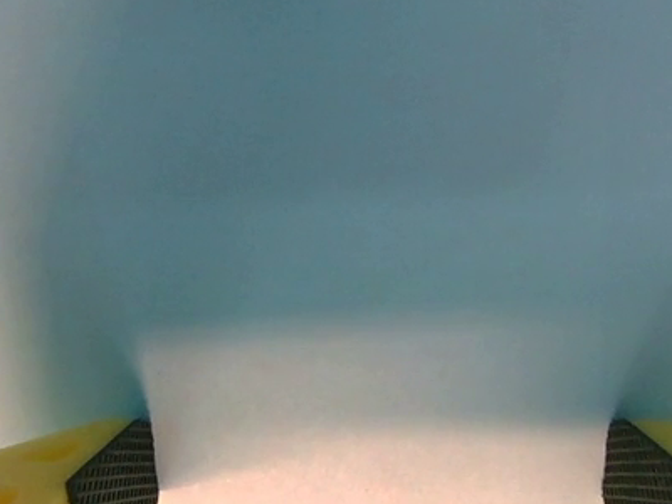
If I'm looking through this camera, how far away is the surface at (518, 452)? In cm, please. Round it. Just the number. 9
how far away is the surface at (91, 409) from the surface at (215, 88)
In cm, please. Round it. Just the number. 5
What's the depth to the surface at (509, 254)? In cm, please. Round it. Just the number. 8
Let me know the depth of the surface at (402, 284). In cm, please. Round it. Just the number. 9
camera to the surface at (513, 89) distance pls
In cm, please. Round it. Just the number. 8
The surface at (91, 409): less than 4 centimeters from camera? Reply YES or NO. NO
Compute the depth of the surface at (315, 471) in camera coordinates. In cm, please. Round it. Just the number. 10
